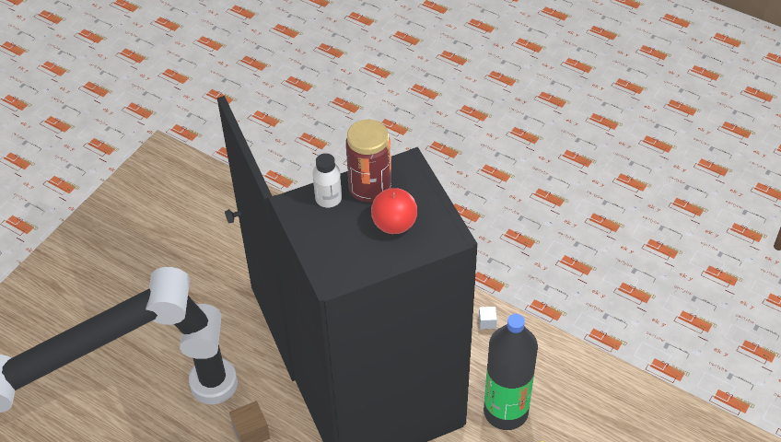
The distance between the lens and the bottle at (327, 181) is one hundred ninety-one centimetres.
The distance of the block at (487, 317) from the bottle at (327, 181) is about sixty-eight centimetres.
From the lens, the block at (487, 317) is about two hundred forty-seven centimetres away.
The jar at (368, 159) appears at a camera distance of one hundred eighty-eight centimetres.
